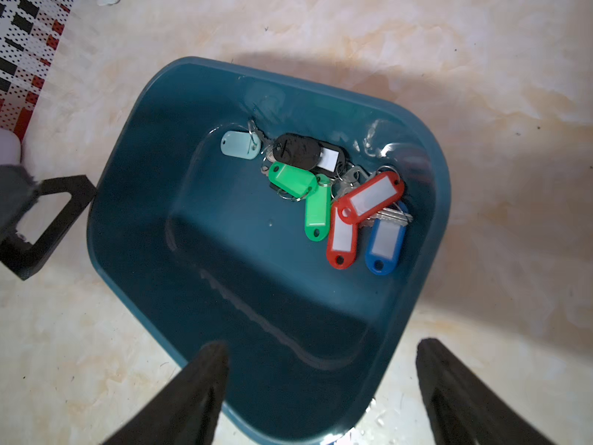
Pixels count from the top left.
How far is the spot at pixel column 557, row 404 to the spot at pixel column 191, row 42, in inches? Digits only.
17.2
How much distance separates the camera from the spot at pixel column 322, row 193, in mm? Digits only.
187
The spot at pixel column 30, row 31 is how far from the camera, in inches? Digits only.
20.0
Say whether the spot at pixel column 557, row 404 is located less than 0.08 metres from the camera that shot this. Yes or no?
no
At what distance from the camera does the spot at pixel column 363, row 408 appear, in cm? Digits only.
10.6
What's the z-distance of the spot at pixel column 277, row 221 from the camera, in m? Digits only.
0.210
